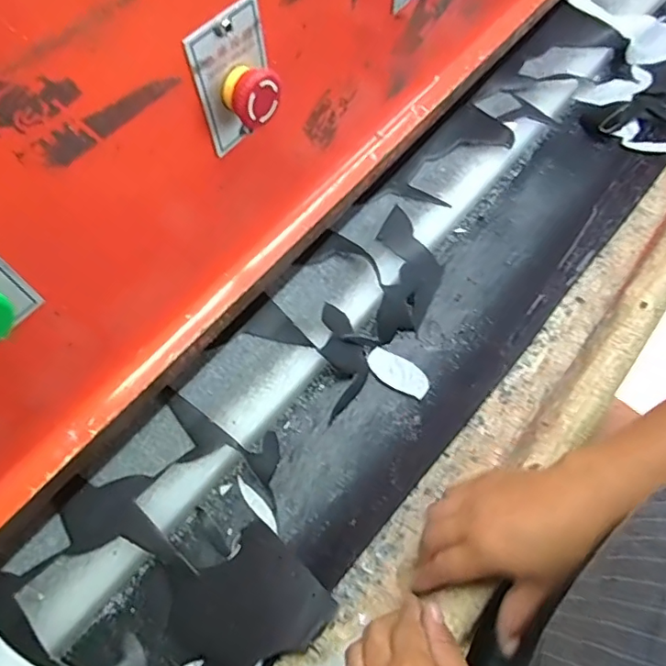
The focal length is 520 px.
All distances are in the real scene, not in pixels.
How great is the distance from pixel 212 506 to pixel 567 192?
525 millimetres

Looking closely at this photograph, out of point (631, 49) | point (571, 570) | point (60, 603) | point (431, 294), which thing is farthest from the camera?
point (631, 49)

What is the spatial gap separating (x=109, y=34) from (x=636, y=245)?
54.0cm

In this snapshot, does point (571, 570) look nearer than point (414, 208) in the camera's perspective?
Yes

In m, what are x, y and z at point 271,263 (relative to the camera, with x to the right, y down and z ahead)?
(-0.059, -0.065, 0.496)

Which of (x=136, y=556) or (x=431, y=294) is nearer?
(x=136, y=556)

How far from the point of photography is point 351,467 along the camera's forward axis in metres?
0.49

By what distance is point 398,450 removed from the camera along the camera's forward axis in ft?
1.60

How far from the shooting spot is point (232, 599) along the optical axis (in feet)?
1.41

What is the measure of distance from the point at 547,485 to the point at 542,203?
0.37m

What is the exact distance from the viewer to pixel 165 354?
44.5 cm

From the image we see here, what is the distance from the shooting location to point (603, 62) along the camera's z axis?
2.270 ft

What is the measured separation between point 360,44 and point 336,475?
0.38 metres

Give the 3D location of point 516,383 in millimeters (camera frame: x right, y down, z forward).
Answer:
(176, 49, 506)

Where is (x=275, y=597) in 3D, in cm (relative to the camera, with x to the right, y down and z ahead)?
(-4.6, 21.4, 42.3)

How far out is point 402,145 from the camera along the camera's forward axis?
0.57 m

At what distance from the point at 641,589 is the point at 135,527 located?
36.5 cm

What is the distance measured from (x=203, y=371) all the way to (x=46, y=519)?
178 millimetres

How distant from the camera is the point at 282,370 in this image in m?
0.50

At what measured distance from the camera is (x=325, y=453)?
1.627 feet

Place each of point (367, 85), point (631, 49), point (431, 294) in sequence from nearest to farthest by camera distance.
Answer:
point (367, 85)
point (431, 294)
point (631, 49)

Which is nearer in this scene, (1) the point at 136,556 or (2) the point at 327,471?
(1) the point at 136,556

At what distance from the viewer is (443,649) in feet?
1.16
